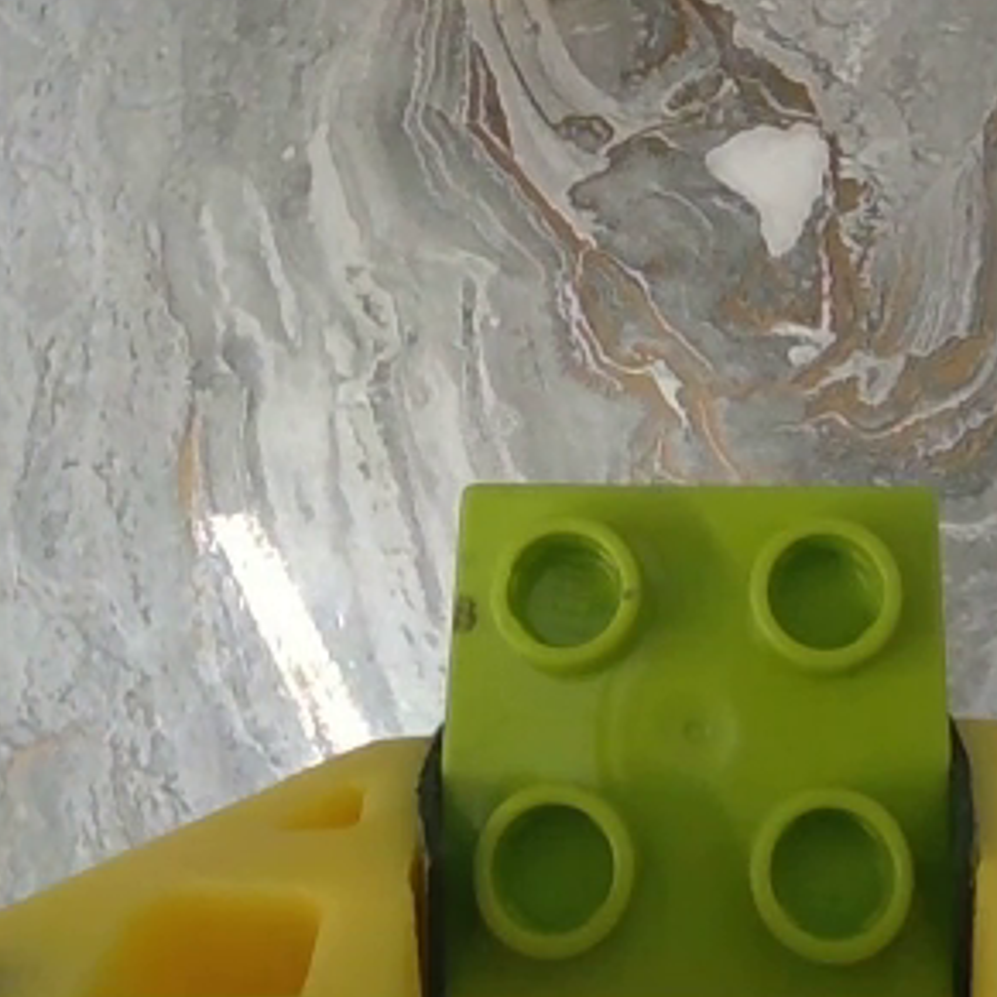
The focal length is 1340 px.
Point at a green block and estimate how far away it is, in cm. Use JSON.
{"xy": [697, 738], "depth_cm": 8.2}
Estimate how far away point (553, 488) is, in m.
0.09
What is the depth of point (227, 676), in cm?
22.0
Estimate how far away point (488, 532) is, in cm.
8.8
